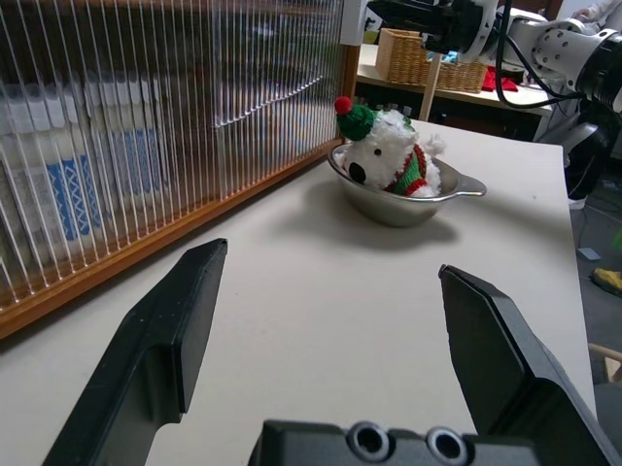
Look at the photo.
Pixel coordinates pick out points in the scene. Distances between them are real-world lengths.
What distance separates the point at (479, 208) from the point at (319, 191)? Approximately 0.174 m
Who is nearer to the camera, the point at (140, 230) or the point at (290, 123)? The point at (140, 230)
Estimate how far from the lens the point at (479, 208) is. Approximately 0.411 m
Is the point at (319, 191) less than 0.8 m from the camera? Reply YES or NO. YES
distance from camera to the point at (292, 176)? Approximately 0.432 m
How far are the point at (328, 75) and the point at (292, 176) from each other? Approximately 0.118 m
